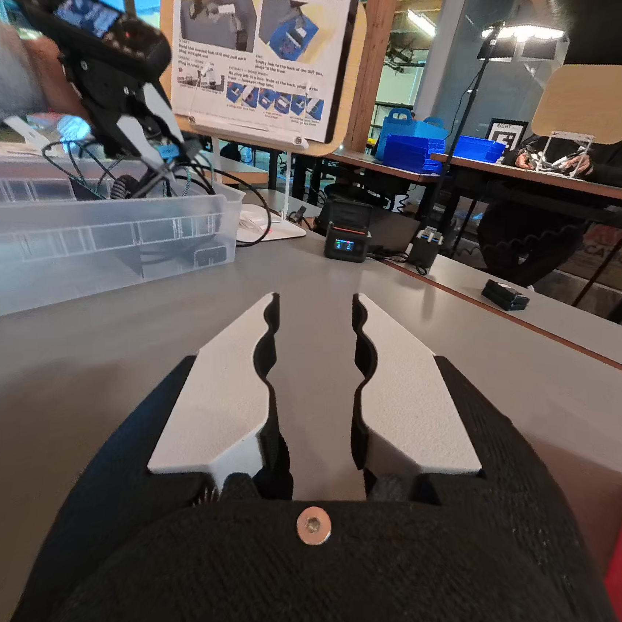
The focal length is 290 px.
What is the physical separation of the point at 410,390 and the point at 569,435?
0.287 metres

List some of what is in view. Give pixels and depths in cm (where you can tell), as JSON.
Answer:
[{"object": "black charger block", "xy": [505, 295], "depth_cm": 46.0}, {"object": "lit screen", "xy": [344, 246], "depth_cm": 51.7}, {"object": "wooden board", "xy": [351, 80], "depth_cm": 50.4}, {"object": "grey table", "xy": [507, 366], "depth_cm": 33.3}, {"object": "seated person", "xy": [573, 168]}, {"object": "bin", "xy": [99, 236], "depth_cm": 30.4}]

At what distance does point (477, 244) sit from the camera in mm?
3254

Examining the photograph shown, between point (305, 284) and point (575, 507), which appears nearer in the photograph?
point (575, 507)

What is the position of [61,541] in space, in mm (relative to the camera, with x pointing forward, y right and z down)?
(51, -44, 40)

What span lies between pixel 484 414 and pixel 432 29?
5.108 meters

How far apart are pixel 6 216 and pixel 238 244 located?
30.2cm

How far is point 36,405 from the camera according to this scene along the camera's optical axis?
211mm

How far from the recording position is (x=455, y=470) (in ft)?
0.198

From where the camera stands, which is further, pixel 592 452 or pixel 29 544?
pixel 592 452

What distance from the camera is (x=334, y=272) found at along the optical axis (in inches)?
18.94

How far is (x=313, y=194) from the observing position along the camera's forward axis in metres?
2.646

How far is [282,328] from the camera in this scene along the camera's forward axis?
33.1 cm

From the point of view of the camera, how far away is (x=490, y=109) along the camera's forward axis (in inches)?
125.29

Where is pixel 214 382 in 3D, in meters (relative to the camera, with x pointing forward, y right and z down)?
(0.084, -0.027, 0.021)

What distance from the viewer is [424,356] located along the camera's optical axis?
9.3 cm

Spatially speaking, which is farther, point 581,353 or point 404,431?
point 581,353

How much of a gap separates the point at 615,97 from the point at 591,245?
96.24 inches
